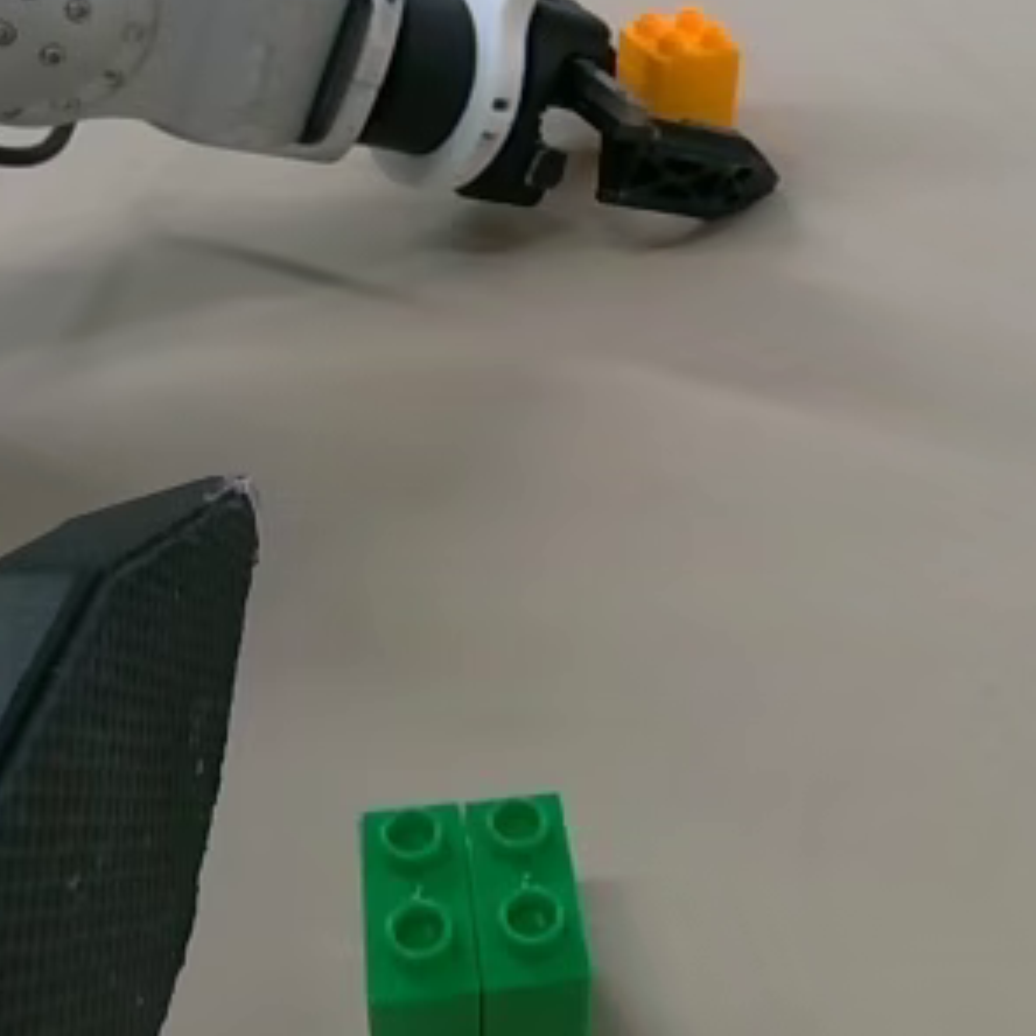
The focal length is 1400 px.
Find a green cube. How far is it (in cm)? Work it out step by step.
Position in the image: (474, 953)
Opposite edges: (366, 974), (588, 950)
Apparent span = √((588 - 366)² + (974 - 950)²) = 223 px
Physical span ≈ 3.0 cm
Depth = focal length · physical span / apparent span = 1400 · 3.0 / 223 = 18.8 cm
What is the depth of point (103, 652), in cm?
7.2
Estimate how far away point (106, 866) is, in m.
0.072
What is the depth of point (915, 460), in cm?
33.9
